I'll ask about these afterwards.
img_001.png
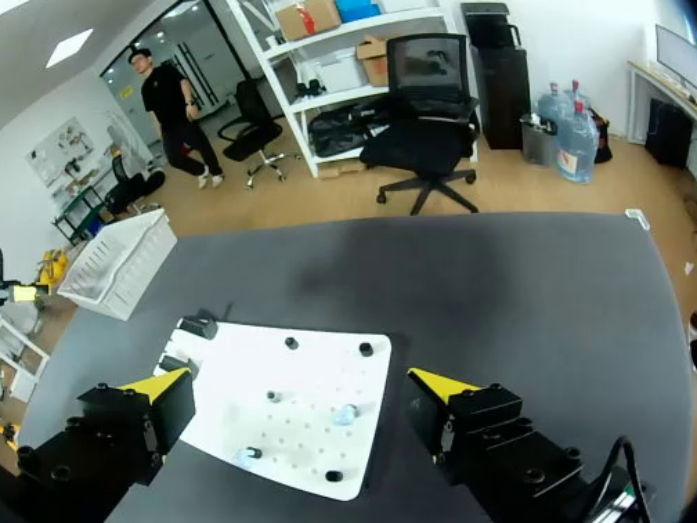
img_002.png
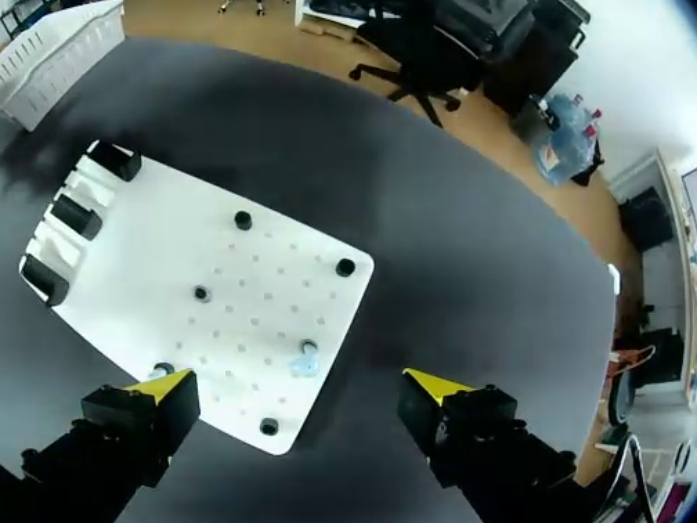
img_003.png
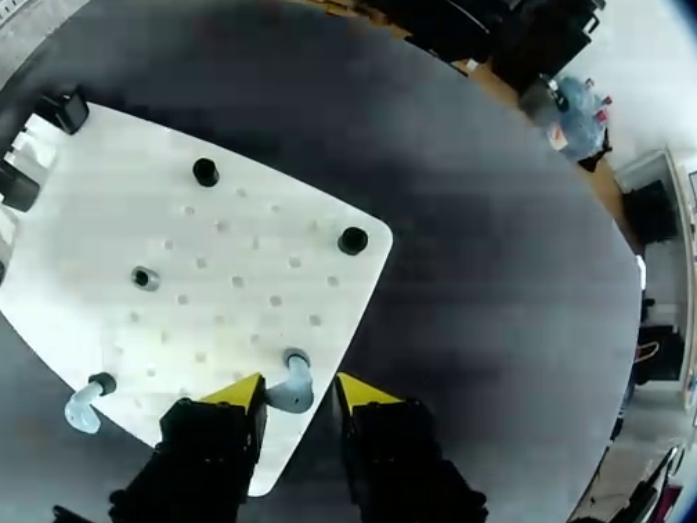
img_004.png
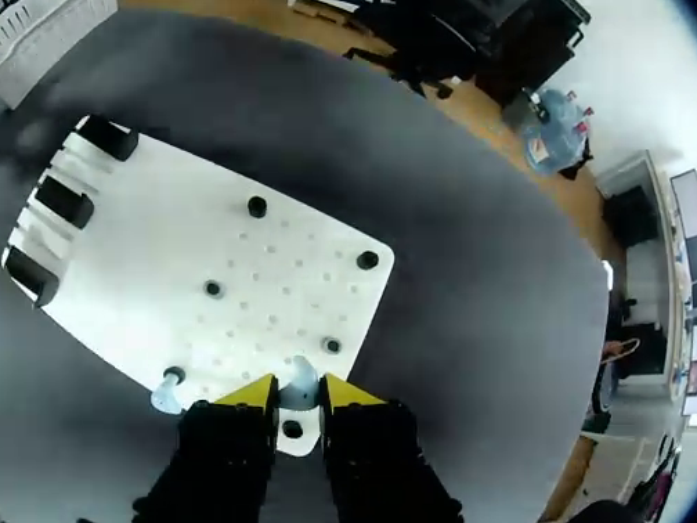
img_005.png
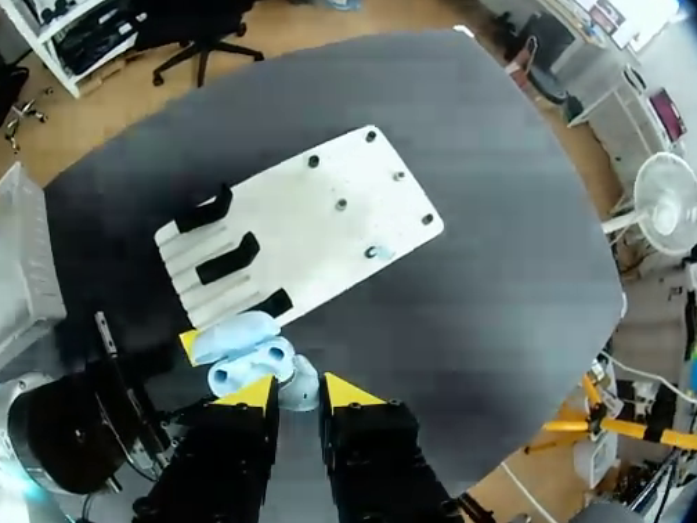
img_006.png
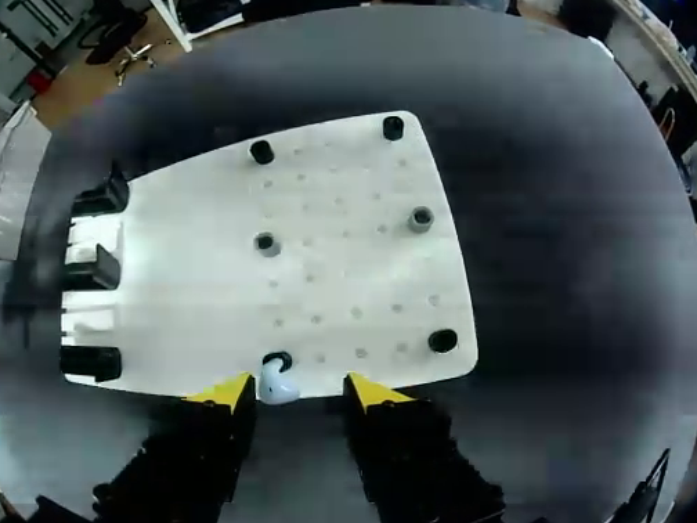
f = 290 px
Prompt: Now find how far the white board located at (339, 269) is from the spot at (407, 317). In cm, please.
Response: 4.2 centimeters.

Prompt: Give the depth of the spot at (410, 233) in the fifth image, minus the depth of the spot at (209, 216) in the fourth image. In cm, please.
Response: 14.8 centimeters.

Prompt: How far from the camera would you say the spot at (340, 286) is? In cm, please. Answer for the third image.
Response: 14.0 centimeters.

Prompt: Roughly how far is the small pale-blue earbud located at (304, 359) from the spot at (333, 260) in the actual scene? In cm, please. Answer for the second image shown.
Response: 7.2 centimeters.

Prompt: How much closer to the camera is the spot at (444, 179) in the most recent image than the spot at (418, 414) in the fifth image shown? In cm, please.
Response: 13.1 centimeters.

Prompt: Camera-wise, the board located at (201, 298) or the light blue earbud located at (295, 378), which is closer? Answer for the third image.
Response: The light blue earbud.

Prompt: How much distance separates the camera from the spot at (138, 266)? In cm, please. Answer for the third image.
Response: 10.8 centimeters.

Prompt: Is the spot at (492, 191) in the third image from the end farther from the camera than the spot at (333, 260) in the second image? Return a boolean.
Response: True

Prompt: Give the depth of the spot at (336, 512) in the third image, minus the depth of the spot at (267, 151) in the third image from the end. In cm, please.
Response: -8.4 centimeters.

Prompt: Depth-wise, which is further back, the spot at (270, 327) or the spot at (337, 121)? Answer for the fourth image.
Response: The spot at (337, 121).

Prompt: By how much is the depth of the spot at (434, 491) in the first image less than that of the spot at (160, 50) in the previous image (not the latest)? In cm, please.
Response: 98.1 centimeters.

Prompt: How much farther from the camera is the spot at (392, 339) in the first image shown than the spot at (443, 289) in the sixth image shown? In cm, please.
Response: 13.6 centimeters.

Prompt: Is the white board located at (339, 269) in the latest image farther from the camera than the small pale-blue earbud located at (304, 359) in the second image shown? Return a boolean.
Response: False

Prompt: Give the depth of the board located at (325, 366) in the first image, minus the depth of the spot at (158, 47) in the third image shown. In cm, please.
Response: 12.1 centimeters.

